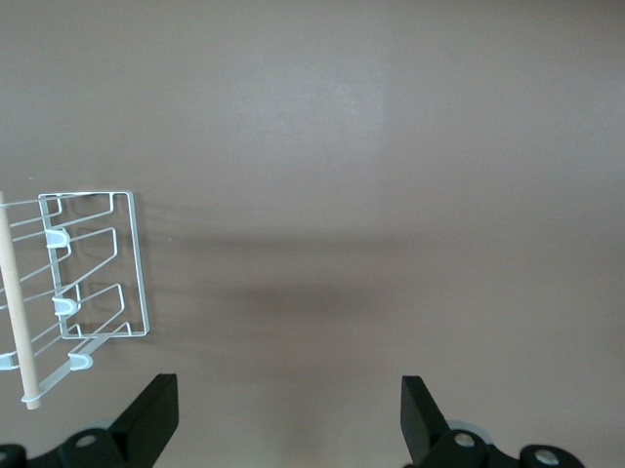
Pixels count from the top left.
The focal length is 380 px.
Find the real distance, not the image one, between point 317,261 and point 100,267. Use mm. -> 331
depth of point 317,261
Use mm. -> 580
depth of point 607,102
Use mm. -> 543
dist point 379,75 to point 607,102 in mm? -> 336
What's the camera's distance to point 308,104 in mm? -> 532
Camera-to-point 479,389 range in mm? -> 634
